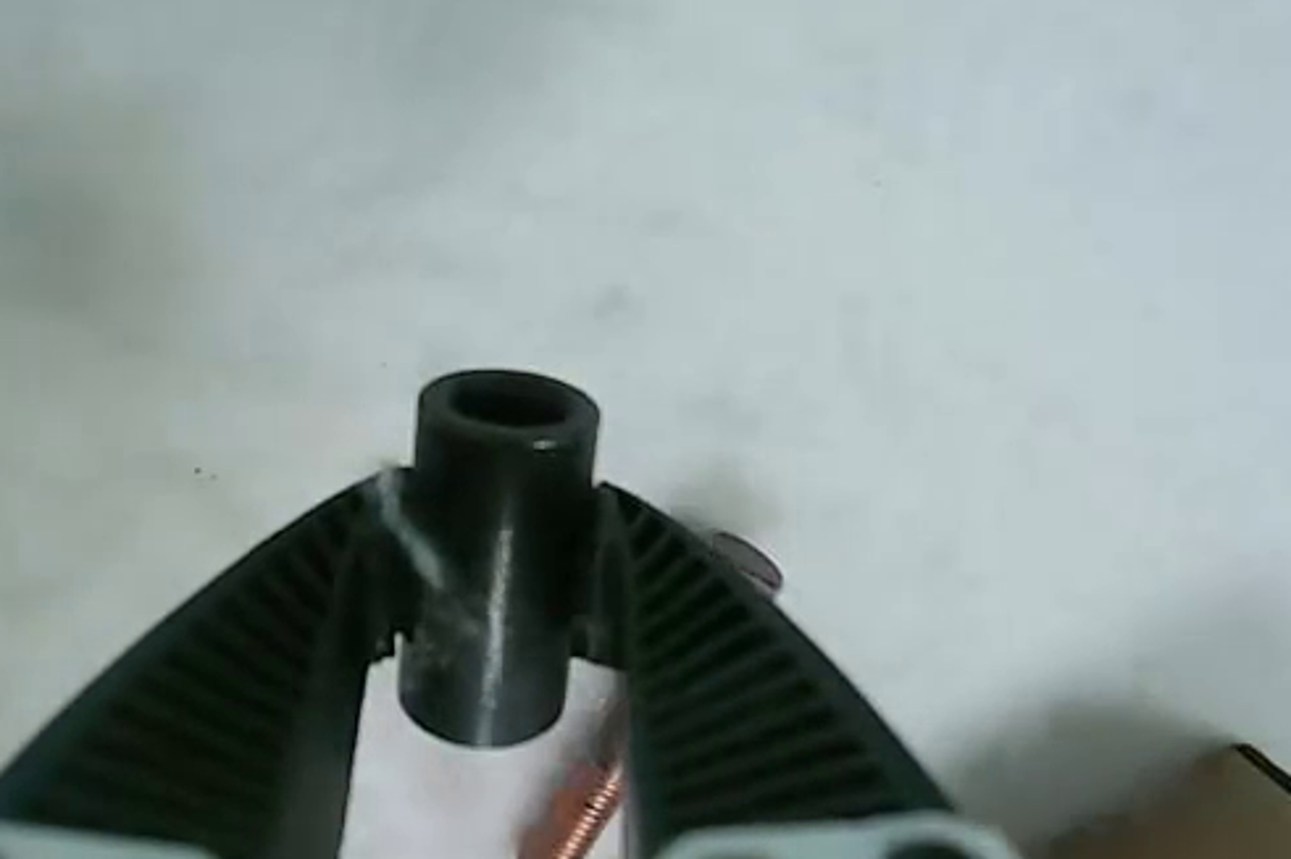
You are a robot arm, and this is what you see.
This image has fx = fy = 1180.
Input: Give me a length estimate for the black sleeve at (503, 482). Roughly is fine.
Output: around 4 centimetres
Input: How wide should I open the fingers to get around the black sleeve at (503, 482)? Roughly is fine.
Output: around 2 centimetres
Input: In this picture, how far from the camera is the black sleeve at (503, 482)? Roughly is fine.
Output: around 12 centimetres
